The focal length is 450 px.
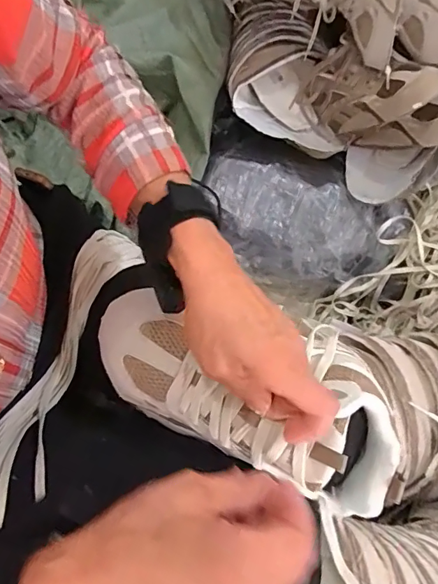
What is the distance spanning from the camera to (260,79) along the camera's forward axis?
0.755 metres

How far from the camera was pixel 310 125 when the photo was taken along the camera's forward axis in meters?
0.767

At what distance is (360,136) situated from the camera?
709 mm

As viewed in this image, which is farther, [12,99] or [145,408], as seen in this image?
[145,408]

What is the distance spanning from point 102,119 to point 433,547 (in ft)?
1.418

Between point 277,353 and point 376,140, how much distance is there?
54.2cm

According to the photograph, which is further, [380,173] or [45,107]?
[380,173]

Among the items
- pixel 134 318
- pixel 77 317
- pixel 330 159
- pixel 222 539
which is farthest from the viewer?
pixel 330 159

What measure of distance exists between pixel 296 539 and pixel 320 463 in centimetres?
8.4

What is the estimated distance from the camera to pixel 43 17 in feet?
0.857

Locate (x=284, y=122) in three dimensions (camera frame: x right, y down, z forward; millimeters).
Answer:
(110, -291, 761)

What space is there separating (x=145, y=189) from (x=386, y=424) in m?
0.248

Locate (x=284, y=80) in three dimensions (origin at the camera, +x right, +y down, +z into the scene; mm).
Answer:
(111, -366, 763)

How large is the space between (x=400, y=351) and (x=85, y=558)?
1.300ft

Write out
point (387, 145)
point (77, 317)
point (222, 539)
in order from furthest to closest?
point (387, 145)
point (77, 317)
point (222, 539)

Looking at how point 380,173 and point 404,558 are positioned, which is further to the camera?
point 380,173

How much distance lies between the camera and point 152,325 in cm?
35.6

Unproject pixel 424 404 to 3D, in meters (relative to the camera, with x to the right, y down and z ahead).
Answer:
(0.203, 0.110, 0.472)

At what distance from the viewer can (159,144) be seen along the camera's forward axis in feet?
0.993

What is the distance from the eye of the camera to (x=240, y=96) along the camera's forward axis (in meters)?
0.751

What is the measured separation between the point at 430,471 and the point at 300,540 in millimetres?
275

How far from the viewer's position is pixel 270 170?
29.24 inches

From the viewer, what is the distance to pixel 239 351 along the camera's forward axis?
280mm
